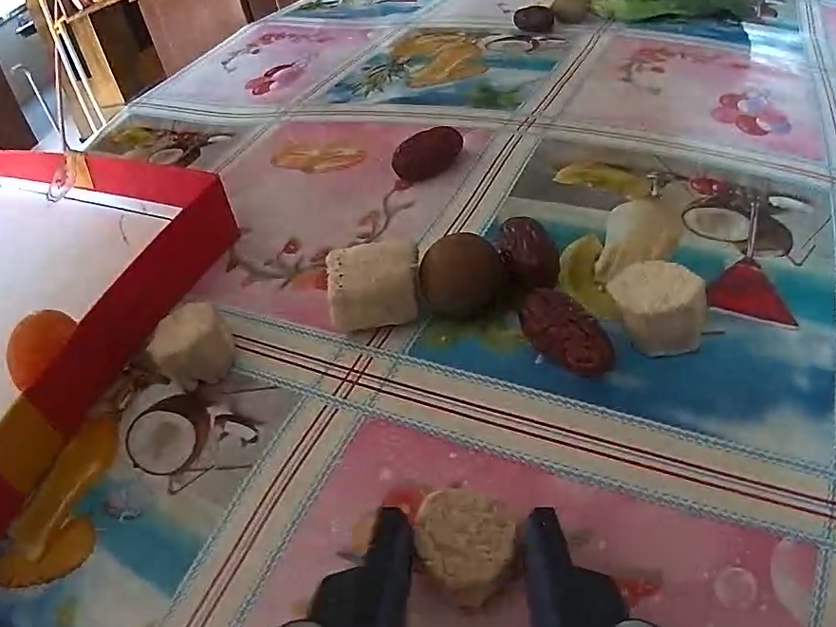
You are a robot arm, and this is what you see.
Imagine someone sliding the tray @ (28, 430) over to the brown round fruit @ (460, 285). Right or left, in the image? Right.
Using the tray @ (28, 430) as the anchor, which vertical direction in the image is the brown round fruit @ (460, 285)? Answer up or down. Up.
For grasp planning: is the width of the brown round fruit @ (460, 285) more than 1 centimetre? Yes or no? Yes.
